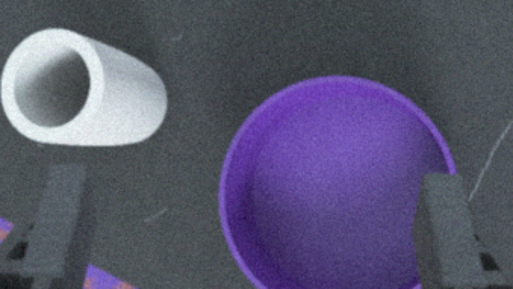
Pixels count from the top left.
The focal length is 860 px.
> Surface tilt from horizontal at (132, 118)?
88°.
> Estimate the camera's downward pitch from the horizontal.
74°.
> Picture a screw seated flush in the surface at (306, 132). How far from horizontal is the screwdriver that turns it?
90°.
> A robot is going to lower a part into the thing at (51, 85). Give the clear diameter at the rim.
2.8 centimeters.
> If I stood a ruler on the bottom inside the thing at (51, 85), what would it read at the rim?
6.0 centimeters.
